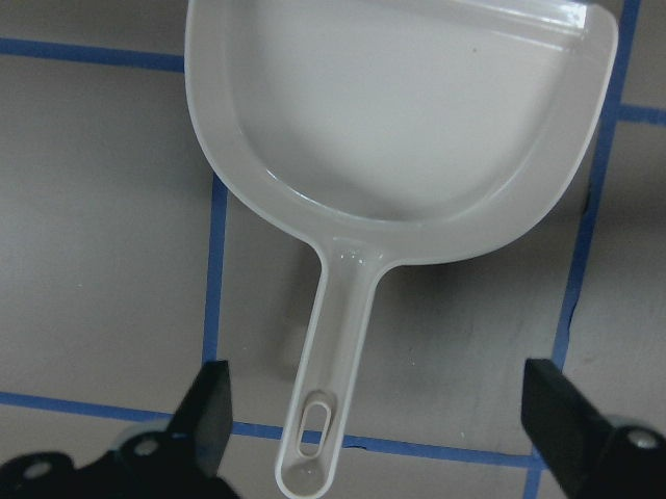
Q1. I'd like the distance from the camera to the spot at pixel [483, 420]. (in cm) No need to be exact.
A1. About 34 centimeters.

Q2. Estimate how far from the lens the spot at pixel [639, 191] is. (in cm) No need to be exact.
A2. About 31 centimeters.

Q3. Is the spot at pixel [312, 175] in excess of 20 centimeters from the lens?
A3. Yes.

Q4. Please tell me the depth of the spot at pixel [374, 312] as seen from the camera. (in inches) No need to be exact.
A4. About 13 inches.

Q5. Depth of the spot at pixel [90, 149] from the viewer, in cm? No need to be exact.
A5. About 31 centimeters.

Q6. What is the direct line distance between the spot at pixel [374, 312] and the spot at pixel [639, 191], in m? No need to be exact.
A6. About 0.19 meters.

